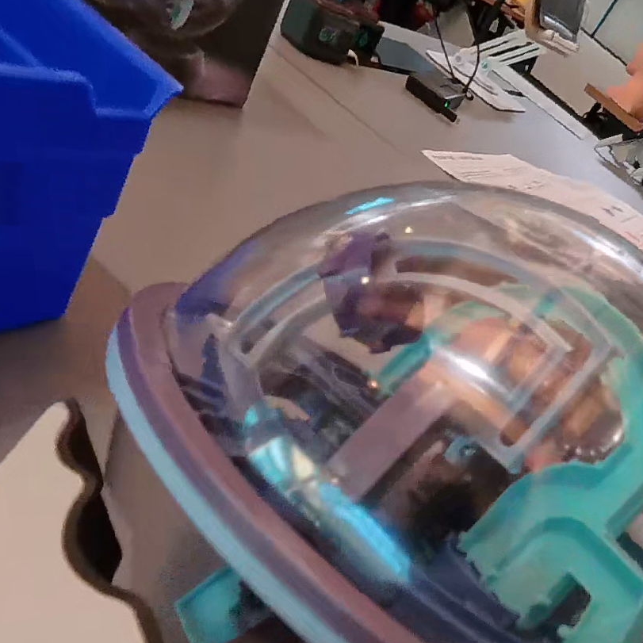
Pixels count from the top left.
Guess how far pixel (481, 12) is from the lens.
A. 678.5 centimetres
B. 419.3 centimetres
B
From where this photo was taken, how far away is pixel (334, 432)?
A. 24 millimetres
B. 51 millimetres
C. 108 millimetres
C
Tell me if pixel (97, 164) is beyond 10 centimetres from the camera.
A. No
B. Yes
B
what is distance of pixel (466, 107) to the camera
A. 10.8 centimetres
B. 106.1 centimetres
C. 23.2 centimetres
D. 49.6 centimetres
B
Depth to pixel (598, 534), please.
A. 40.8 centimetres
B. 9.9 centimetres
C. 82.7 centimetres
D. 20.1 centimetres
B
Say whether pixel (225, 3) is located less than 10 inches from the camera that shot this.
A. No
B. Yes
A
